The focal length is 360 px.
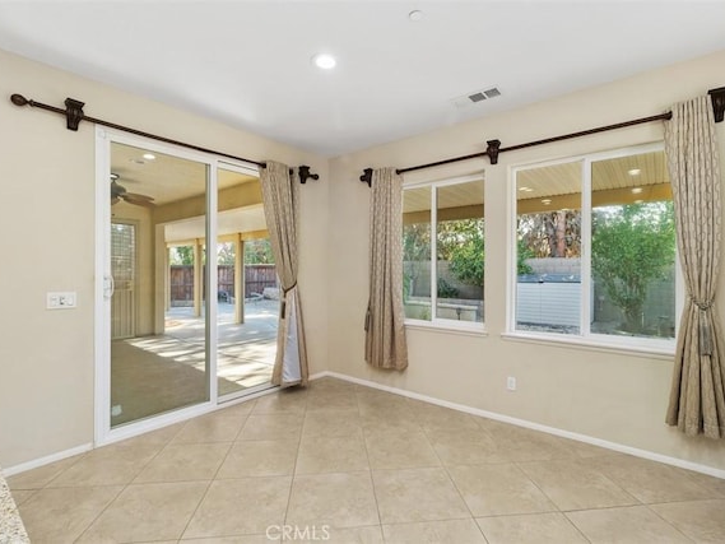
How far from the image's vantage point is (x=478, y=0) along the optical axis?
1907mm

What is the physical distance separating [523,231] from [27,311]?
3.72m

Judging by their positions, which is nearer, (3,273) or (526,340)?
(3,273)

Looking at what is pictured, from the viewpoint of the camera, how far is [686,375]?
88.7 inches

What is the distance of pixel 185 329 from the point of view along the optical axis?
3351 millimetres

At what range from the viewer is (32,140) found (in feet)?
7.94

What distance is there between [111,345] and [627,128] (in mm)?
4150

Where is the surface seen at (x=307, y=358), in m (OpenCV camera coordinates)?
(-0.63, 1.00, 4.20)

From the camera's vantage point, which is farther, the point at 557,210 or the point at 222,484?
the point at 557,210

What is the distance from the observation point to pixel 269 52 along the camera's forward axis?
235cm

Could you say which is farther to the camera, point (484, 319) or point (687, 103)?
point (484, 319)

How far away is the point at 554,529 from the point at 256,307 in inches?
145

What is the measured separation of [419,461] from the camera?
248 centimetres

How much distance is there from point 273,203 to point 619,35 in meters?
3.03

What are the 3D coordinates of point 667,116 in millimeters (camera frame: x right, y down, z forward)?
(2045, -1043, 2402)

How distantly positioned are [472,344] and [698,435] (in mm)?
1587

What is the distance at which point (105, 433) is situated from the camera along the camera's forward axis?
2.71 metres

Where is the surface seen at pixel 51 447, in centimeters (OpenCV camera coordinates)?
(-210, 119, 249)

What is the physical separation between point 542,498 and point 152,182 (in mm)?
3618

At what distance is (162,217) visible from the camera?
124 inches

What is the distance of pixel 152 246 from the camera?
3.11m
